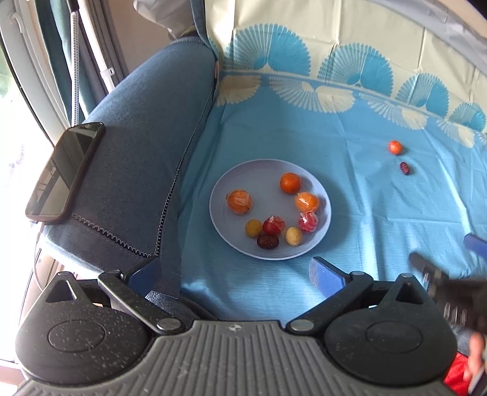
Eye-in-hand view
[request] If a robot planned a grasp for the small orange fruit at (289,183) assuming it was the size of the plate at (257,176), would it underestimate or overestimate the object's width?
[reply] overestimate
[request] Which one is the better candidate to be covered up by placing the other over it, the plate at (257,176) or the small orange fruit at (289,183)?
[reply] the small orange fruit
